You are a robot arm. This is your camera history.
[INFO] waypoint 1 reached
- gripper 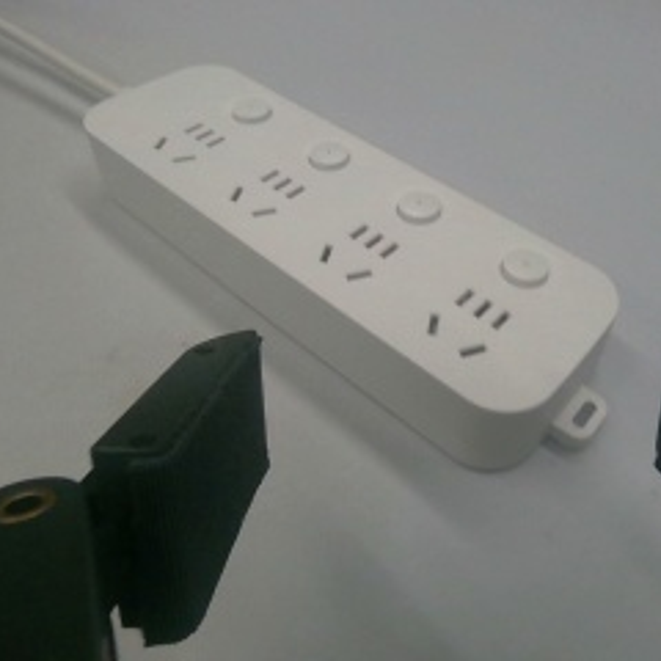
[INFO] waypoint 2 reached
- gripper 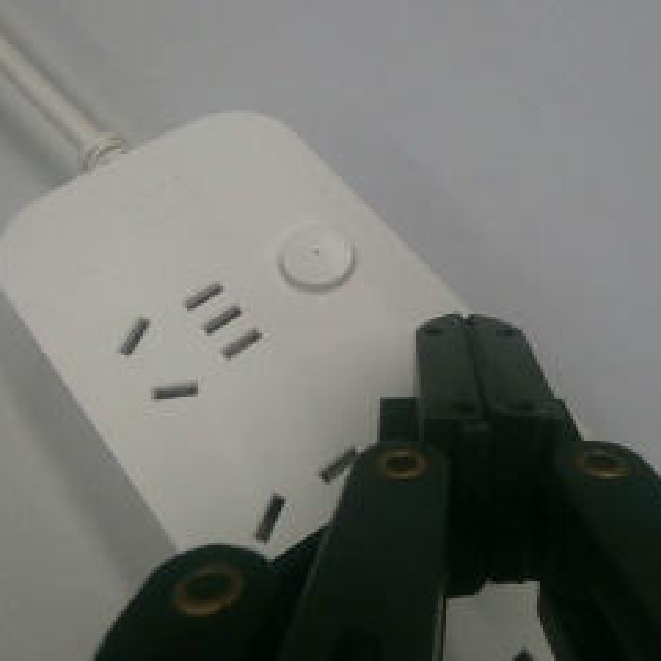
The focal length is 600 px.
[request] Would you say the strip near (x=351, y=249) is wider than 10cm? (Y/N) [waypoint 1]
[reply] N
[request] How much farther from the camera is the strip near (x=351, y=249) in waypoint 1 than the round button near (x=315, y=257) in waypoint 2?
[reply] 6.6cm
